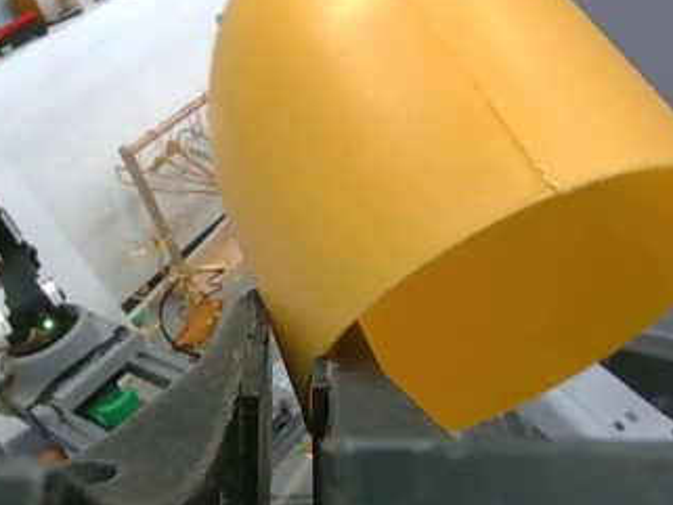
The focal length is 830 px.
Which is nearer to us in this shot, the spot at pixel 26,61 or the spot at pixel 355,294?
the spot at pixel 355,294
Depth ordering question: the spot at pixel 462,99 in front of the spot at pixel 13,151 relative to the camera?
yes
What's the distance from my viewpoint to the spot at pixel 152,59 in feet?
9.0 ft
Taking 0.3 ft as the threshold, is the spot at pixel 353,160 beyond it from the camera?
yes
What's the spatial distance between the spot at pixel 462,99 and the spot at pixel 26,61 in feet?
8.6 ft
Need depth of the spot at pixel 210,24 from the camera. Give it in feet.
9.4 ft
